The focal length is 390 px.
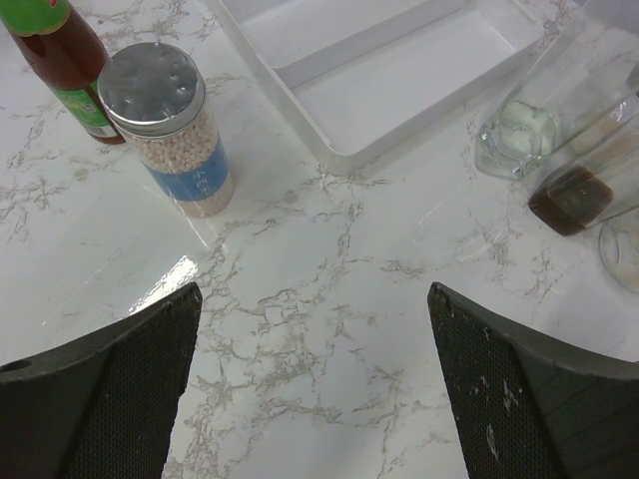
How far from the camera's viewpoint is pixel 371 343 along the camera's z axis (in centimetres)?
33.3

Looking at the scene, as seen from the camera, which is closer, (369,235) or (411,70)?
(369,235)

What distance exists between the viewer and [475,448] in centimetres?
10.6

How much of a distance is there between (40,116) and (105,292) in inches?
7.51

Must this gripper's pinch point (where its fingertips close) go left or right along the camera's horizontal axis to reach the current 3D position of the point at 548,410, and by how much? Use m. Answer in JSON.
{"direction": "right", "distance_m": 0.045}

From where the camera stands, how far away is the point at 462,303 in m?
0.120

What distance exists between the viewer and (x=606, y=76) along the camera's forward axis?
0.842 feet

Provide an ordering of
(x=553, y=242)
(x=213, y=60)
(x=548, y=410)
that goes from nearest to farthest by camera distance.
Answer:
1. (x=548, y=410)
2. (x=553, y=242)
3. (x=213, y=60)

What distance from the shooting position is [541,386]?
0.243 ft

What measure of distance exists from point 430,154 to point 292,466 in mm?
308

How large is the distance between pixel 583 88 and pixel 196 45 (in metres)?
0.358

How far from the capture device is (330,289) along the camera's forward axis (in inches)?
13.55

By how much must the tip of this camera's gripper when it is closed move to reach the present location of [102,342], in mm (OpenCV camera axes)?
(-49, 4, -57)

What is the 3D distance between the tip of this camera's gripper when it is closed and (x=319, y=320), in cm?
19.3

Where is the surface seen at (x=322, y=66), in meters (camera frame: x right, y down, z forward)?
(0.005, -0.176, 0.393)

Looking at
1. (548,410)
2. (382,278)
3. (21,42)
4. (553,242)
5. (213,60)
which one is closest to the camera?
(548,410)

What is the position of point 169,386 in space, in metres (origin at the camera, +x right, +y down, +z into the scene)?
(-0.045, 0.045, 0.118)

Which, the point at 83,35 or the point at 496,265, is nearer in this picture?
the point at 83,35

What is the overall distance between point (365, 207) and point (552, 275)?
18.7 centimetres

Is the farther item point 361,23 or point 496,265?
point 361,23

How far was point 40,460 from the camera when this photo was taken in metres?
0.066

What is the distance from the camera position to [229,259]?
0.345 meters

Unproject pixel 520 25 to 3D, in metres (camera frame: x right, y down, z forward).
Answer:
(0.217, -0.230, 0.414)

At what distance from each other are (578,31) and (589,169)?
0.123 m

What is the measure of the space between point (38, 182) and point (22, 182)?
0.55 inches

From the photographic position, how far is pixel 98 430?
0.081 metres

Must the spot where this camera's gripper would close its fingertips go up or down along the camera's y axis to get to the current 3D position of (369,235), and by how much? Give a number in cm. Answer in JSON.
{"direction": "up", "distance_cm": 2.6}
